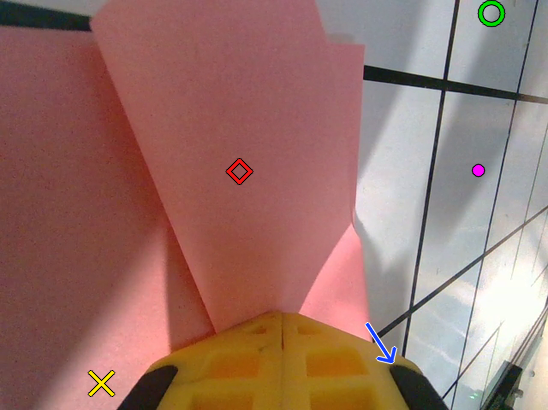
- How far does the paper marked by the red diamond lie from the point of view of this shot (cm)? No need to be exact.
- around 7 centimetres
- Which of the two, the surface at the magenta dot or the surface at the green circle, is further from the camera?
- the surface at the magenta dot
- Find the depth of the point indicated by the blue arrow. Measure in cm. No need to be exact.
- around 7 centimetres
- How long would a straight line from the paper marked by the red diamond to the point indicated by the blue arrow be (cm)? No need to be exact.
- around 5 centimetres
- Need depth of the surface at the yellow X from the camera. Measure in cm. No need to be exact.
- around 6 centimetres
